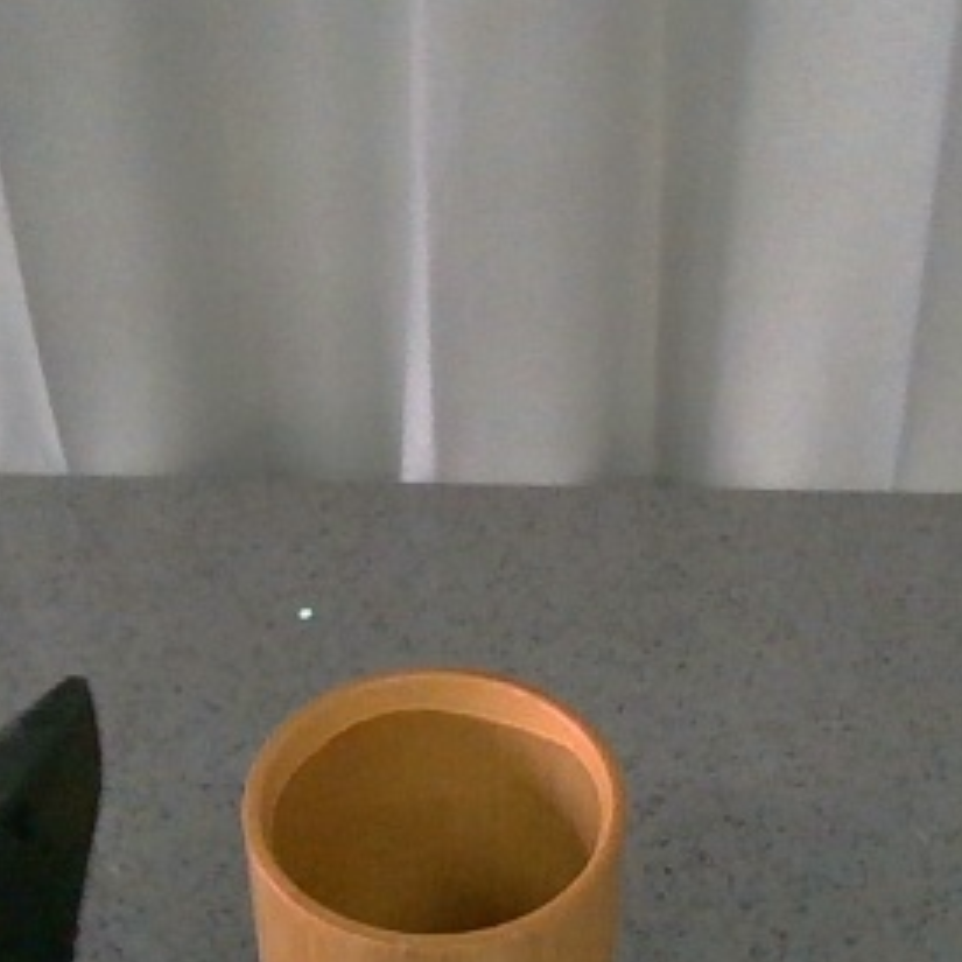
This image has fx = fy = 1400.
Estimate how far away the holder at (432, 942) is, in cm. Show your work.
Real size ≈ 7.5 cm
Edges: (260, 948), (613, 948)
Apparent size = 613 − 260 = 353 px
Distance = focal length × real size ÷ apparent size = 1400 × 7.5 ÷ 353 = 29.7 cm
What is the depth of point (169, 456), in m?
0.67
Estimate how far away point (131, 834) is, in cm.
47.3
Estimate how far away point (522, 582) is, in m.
0.59
